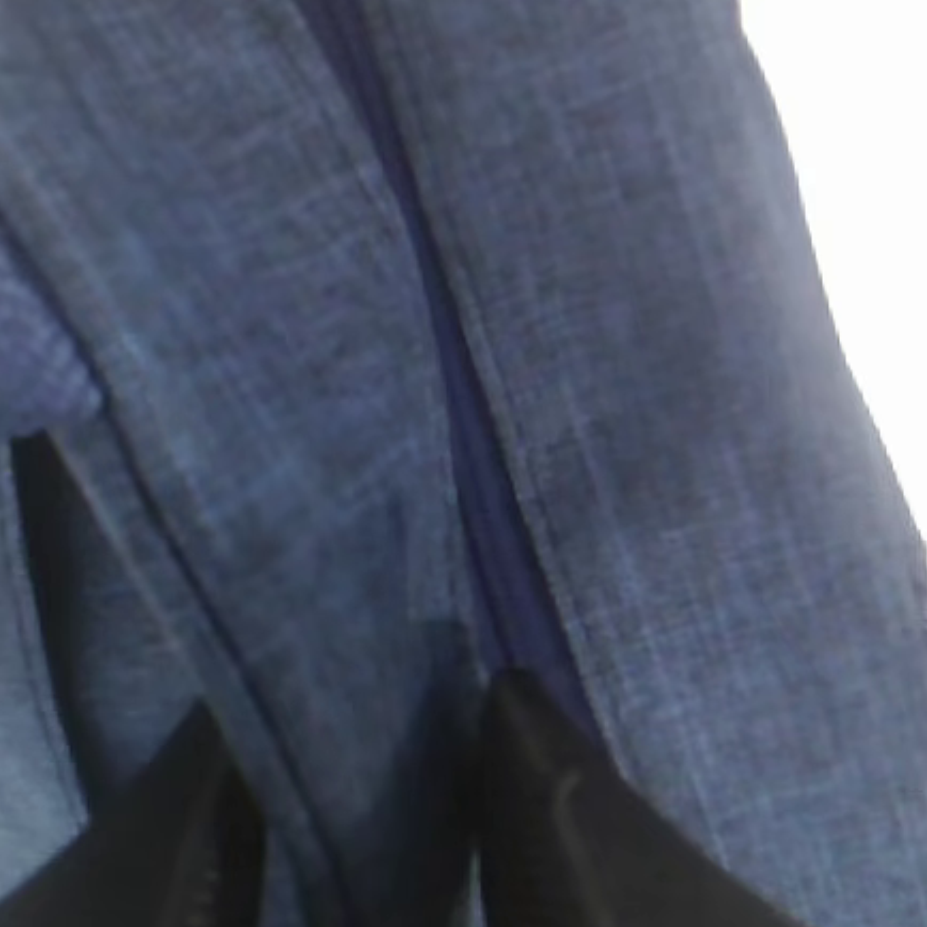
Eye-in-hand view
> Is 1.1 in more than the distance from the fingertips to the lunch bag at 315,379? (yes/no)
no
